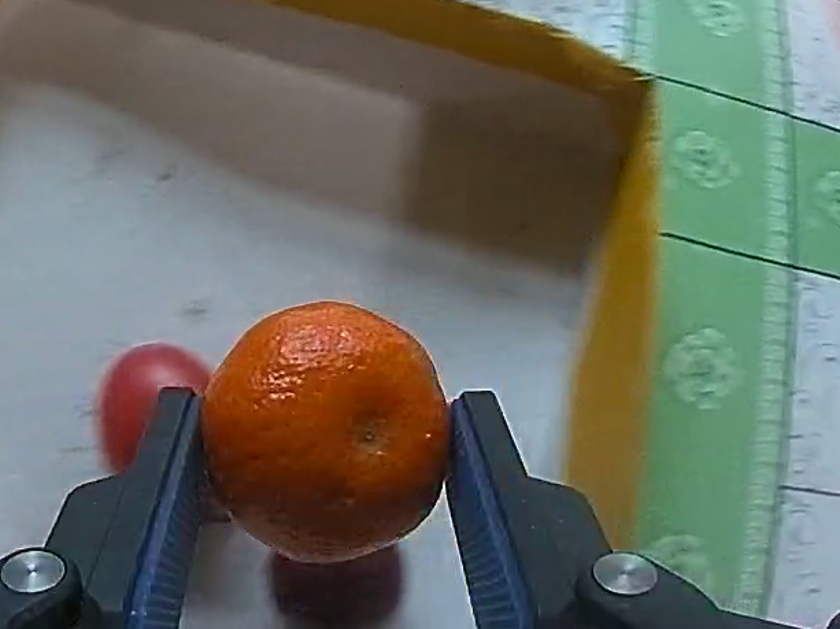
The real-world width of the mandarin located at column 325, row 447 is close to 3.3 cm.
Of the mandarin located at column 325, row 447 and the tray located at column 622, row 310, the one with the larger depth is the tray.
